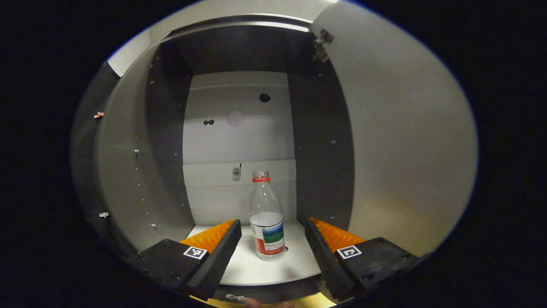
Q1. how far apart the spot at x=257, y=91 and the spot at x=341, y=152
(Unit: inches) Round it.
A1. 14 in

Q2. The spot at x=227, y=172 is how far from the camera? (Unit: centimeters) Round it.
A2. 36 cm

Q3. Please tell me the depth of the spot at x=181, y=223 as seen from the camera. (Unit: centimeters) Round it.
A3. 27 cm

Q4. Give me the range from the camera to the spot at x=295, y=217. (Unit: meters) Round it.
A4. 0.40 m

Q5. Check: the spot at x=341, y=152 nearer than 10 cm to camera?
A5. no

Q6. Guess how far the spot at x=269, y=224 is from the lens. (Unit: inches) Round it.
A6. 8 in

